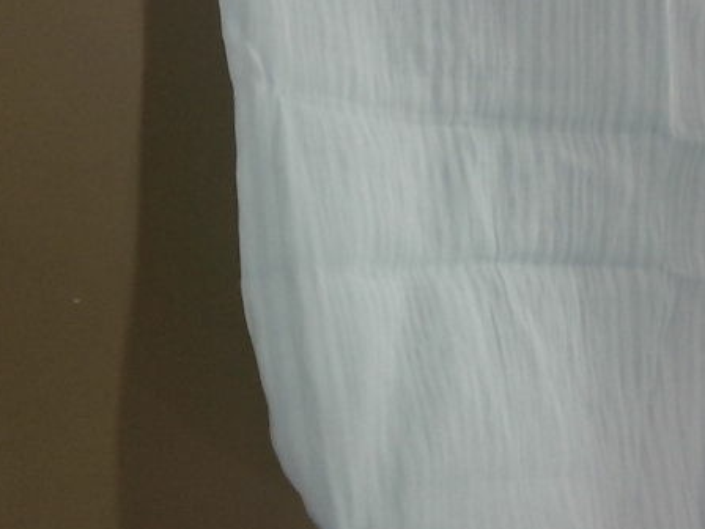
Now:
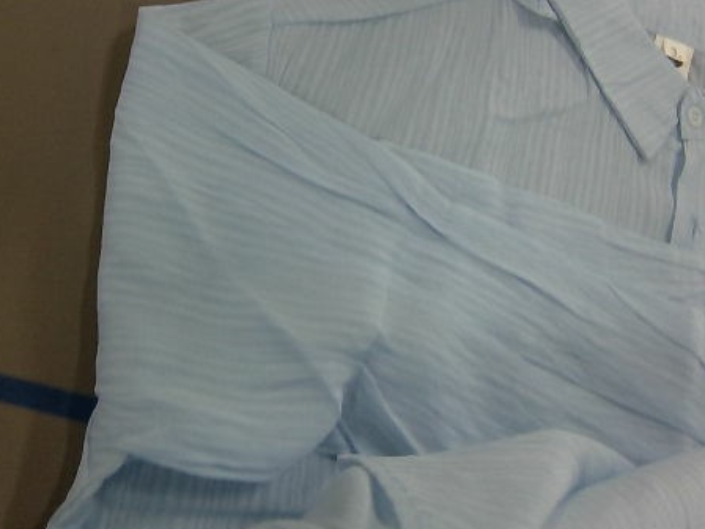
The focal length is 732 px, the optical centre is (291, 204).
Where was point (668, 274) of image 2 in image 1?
out of view
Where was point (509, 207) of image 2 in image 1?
out of view
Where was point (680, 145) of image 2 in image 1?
out of view
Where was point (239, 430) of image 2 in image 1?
out of view
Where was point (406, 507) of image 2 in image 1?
out of view
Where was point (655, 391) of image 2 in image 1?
out of view
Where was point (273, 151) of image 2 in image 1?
out of view
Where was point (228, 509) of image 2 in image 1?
out of view
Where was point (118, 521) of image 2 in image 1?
out of view
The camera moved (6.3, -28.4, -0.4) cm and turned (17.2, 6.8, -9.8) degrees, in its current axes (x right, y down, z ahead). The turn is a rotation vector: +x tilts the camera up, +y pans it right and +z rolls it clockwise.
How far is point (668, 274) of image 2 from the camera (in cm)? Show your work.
In image 1: out of view, so can't triangulate
Depth by eye: about 38.3 cm
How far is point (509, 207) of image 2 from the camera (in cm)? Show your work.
In image 1: out of view, so can't triangulate
Depth by eye: about 36.7 cm
